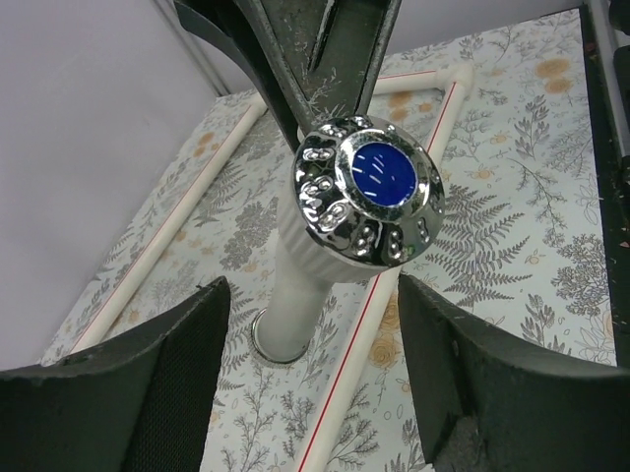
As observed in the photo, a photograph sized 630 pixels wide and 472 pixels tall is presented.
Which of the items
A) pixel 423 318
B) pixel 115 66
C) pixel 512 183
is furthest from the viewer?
pixel 115 66

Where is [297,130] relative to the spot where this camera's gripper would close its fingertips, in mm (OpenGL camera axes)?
(-8, 65, -14)

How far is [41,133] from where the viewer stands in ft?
1.940

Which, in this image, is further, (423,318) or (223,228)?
(223,228)

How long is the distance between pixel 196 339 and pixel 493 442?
7.4cm

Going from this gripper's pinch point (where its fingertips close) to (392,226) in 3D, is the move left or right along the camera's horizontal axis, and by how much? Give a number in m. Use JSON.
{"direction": "right", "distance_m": 0.018}

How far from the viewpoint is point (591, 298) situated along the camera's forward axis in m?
0.312

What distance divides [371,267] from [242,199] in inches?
21.07

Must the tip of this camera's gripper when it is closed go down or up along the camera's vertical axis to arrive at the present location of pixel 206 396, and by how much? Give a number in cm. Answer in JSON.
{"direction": "down", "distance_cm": 2.8}

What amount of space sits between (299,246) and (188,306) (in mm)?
42

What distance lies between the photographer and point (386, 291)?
14.95 inches

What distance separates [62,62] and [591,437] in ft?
2.606

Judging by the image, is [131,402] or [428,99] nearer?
[131,402]

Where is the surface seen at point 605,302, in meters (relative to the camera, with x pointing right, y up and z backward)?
(0.228, -0.052, -0.306)

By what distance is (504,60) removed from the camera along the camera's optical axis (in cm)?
54.2

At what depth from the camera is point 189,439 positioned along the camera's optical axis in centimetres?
9.9

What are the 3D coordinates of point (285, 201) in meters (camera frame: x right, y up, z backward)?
(-0.008, 0.009, -0.093)

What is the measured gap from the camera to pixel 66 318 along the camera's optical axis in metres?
0.608

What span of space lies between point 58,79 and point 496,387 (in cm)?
76.4

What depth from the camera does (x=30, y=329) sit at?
56.8 centimetres

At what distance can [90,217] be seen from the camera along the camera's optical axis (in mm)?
650

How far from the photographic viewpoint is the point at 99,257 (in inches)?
26.06

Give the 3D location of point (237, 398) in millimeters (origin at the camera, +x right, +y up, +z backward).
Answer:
(-85, -166, -393)

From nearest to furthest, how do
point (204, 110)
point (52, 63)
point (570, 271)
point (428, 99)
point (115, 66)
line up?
point (570, 271)
point (428, 99)
point (52, 63)
point (115, 66)
point (204, 110)

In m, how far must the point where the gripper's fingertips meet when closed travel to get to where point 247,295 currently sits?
0.340

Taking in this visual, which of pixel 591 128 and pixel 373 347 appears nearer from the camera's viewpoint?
pixel 373 347

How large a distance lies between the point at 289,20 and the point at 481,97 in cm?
44.8
